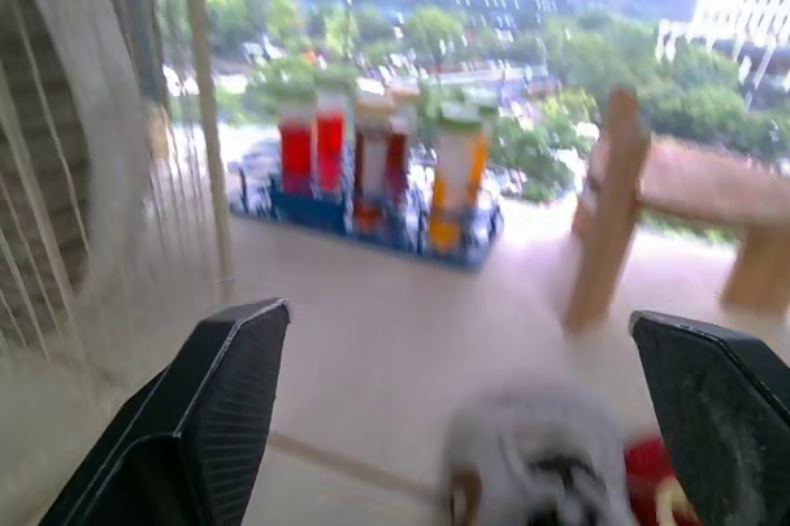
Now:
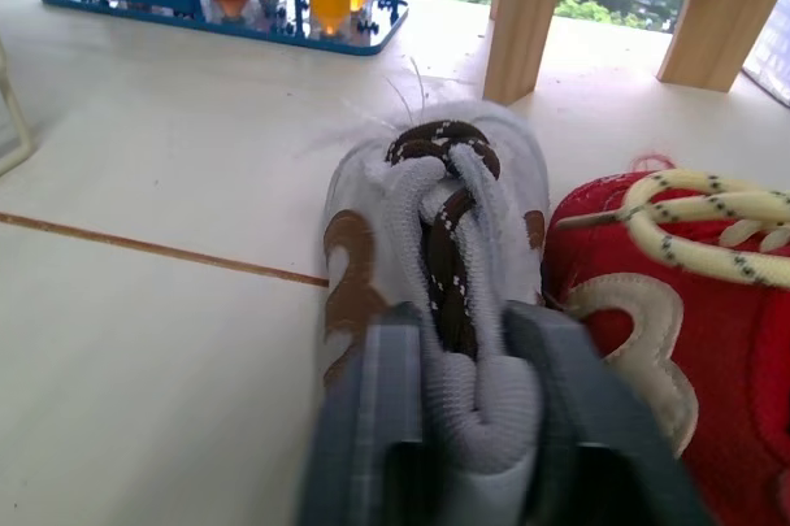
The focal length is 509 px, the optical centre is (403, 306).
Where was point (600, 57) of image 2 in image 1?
[668, 272]
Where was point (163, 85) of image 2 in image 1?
[317, 295]
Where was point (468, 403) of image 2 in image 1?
out of view
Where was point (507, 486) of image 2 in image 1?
out of view
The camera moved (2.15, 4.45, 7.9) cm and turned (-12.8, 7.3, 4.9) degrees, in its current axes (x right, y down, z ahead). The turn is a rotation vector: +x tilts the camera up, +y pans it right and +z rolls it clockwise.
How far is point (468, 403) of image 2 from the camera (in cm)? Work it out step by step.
Same point in image 1: out of view, so can't triangulate
Depth: about 7.4 cm
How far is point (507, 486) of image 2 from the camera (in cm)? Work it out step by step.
Same point in image 1: out of view, so can't triangulate
Depth: about 6.8 cm
